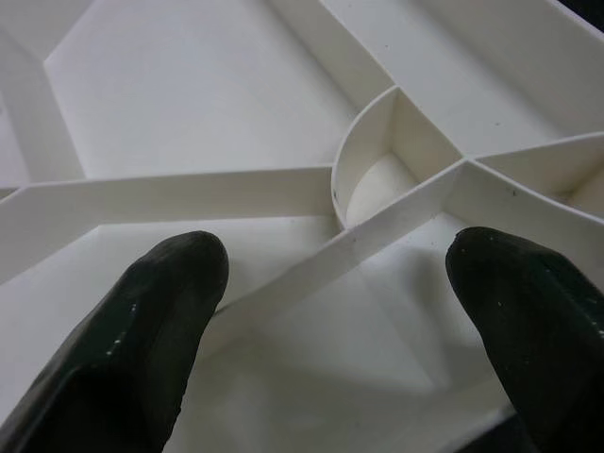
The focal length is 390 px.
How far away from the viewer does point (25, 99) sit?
0.159 metres

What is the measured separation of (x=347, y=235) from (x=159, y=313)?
53 millimetres

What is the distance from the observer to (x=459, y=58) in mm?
137

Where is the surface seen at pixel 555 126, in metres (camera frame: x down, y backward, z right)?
(-0.031, -0.119, 0.079)

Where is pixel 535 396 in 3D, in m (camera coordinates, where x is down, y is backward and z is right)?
(0.030, -0.065, 0.040)

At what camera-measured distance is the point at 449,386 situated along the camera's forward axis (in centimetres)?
9.9

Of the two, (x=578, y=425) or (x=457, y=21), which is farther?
(x=457, y=21)

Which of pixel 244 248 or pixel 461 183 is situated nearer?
pixel 461 183

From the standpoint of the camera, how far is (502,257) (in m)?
0.076

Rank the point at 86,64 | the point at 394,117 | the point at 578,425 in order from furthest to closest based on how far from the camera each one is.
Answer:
the point at 86,64 > the point at 394,117 > the point at 578,425

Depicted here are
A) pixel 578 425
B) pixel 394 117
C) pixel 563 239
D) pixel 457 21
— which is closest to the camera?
pixel 578 425

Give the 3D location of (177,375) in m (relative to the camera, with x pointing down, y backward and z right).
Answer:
(0.028, -0.070, -0.023)

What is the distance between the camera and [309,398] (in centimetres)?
10.4

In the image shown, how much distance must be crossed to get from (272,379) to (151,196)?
6.8cm

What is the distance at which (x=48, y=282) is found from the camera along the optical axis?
132mm

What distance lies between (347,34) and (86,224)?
0.109 metres

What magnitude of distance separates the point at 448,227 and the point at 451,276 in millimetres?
28

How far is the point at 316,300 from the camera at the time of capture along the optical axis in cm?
11.5

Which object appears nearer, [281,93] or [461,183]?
[461,183]

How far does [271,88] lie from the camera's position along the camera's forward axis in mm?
151

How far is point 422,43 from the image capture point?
0.143 metres

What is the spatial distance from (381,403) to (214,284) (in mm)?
54
